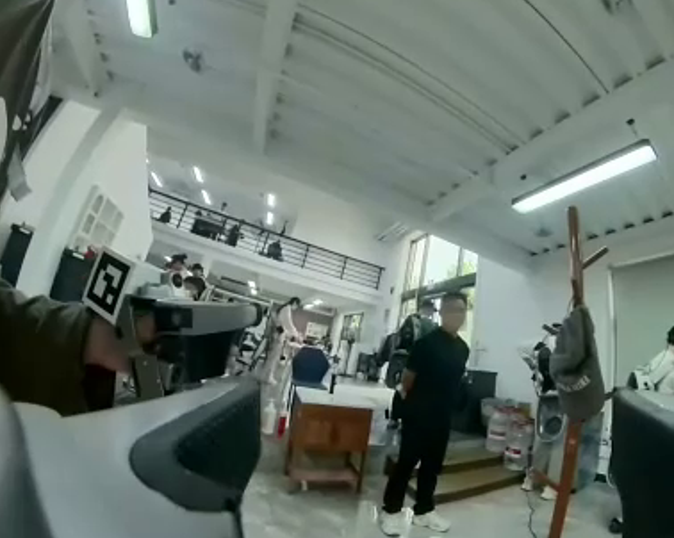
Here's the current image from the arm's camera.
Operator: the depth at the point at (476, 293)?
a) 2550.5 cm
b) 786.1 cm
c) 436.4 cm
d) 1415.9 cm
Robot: c)
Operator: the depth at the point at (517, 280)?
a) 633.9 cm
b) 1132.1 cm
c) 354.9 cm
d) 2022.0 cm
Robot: c)
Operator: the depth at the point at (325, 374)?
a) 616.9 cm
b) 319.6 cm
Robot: b)
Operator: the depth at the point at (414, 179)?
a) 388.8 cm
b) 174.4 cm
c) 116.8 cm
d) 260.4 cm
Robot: d)
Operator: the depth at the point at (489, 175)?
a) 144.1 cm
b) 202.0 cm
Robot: b)
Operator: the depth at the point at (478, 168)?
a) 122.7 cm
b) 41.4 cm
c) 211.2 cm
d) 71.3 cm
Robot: c)
